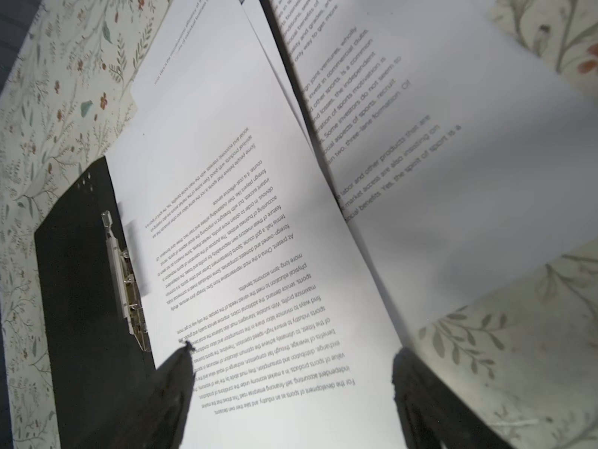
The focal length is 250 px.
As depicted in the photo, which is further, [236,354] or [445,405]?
[236,354]

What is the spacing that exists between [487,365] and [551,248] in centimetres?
5.4

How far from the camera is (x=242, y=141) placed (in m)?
0.18

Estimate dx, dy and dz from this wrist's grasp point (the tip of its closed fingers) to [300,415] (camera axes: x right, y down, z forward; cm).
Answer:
(0.4, 6.3, 6.4)

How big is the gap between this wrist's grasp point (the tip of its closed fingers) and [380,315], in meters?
0.06

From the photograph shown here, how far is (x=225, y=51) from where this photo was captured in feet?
0.60

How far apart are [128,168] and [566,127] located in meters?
0.32

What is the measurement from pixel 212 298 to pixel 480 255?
17.4cm

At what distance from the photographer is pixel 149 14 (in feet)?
0.77

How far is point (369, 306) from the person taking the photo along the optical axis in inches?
5.41

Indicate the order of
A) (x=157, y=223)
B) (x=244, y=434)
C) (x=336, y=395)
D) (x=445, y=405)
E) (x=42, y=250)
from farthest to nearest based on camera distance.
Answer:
(x=42, y=250) > (x=157, y=223) > (x=244, y=434) > (x=336, y=395) > (x=445, y=405)

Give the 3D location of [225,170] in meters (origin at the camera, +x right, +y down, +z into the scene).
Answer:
(-0.055, -0.037, 0.185)

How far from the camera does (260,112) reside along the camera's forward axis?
0.554ft

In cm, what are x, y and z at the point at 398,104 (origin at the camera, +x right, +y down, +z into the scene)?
(5.0, -5.8, 12.9)

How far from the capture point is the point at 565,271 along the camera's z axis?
0.10m

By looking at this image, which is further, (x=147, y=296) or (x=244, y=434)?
(x=147, y=296)

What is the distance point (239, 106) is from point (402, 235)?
136 millimetres

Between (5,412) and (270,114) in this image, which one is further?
(5,412)

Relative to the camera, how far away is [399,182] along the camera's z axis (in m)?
0.13

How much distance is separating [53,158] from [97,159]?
14.8cm

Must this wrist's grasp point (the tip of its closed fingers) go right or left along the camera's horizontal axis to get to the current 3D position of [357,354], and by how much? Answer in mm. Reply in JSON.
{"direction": "right", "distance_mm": 35}

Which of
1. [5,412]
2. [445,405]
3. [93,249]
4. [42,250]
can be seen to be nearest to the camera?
[445,405]

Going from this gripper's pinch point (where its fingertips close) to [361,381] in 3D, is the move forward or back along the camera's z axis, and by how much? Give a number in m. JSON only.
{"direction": "forward", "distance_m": 0.045}

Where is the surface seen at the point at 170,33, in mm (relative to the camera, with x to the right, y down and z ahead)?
(-114, -159, 218)

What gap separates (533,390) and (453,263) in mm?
54

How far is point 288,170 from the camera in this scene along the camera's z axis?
15.9 cm

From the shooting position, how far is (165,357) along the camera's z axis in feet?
0.74
